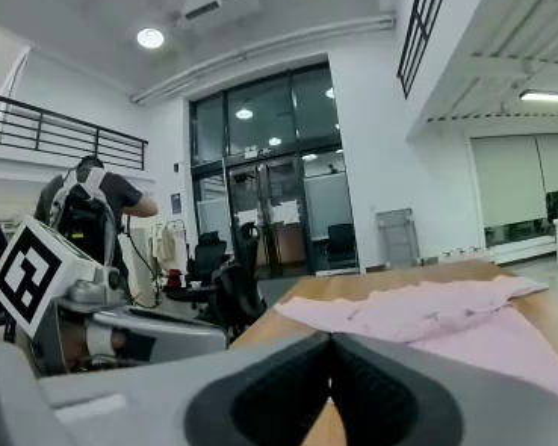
Question: depth of point (x=478, y=207)
Answer: The depth is 3.05 metres.

Question: Of point (x=430, y=209) and point (x=483, y=43), which is a longer way from the camera?
Answer: It's point (x=430, y=209).

Question: Checking: how far is point (x=436, y=41) from my camera right now?
Answer: Around 1.50 metres.

Question: Kindly provide the distance between point (x=483, y=43) and point (x=371, y=180).
Answer: Just about 2.71 metres.

Question: What is the distance between the camera and point (x=371, y=180)?
Answer: About 3.77 metres from the camera.

Question: What's the distance between point (x=543, y=194) and point (x=478, y=207)?
Answer: That's roughly 1.73 metres.

Question: What's the spatial distance between point (x=436, y=41) and point (x=430, y=209)?
Answer: About 2.73 metres, straight-line.

